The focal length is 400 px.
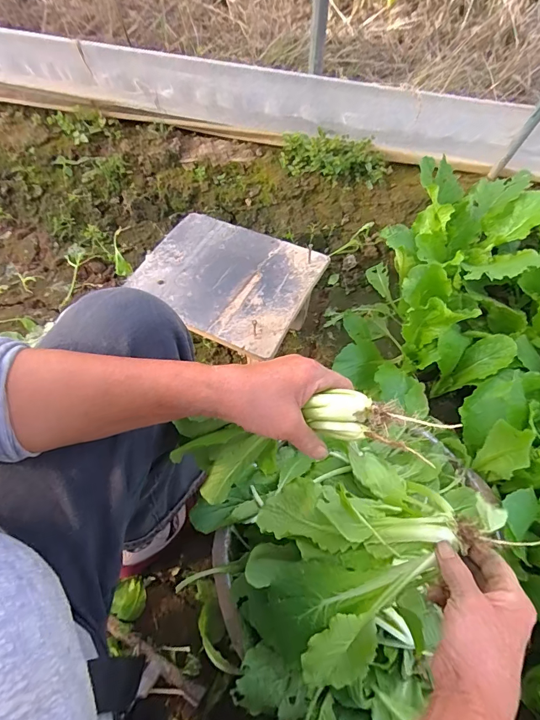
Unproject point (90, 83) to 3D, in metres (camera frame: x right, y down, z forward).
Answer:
(-0.383, -0.594, 0.837)

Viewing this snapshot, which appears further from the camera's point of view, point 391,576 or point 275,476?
point 275,476

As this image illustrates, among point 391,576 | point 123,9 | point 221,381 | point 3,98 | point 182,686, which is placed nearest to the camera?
point 221,381

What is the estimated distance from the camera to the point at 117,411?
0.330 meters

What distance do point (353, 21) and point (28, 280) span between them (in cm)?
161.1

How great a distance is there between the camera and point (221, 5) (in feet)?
4.932

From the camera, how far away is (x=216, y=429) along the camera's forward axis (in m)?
0.395

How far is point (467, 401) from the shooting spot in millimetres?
635

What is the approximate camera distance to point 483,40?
4.252 ft

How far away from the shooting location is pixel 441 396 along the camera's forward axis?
78.1cm

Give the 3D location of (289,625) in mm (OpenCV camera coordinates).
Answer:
(23, 314, 480)

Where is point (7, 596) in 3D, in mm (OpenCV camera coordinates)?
(-157, 141, 241)

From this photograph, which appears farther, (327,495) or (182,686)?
(182,686)

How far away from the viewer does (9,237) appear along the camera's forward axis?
940 mm

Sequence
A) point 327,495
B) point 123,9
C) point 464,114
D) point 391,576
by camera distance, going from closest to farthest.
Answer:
point 391,576, point 327,495, point 464,114, point 123,9

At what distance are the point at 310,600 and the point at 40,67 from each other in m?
1.090

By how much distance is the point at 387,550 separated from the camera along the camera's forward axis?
40.1cm

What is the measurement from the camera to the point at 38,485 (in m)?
0.370

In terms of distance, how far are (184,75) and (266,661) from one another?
1007 mm

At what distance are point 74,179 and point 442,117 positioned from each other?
815 millimetres

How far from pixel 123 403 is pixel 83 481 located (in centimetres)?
11.3

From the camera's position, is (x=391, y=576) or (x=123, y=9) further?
(x=123, y=9)

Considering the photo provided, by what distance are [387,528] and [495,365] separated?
15.66 inches
